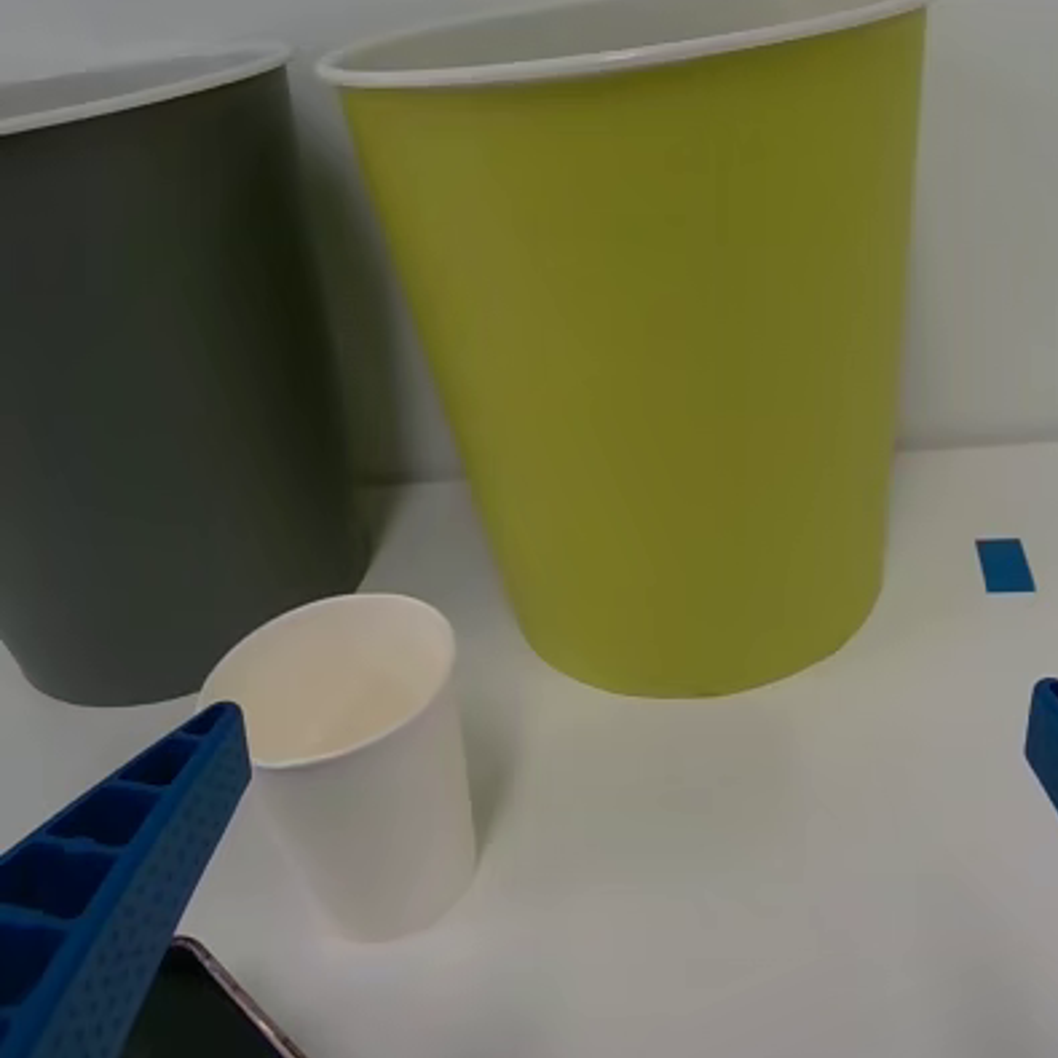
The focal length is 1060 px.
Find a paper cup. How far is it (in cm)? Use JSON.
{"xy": [365, 767], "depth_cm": 26.8}
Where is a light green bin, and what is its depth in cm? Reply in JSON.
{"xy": [670, 365], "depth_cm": 31.8}
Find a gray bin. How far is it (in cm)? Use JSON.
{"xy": [148, 392], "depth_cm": 36.9}
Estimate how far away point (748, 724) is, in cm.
37.1
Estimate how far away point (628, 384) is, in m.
0.32
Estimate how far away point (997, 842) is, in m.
0.31
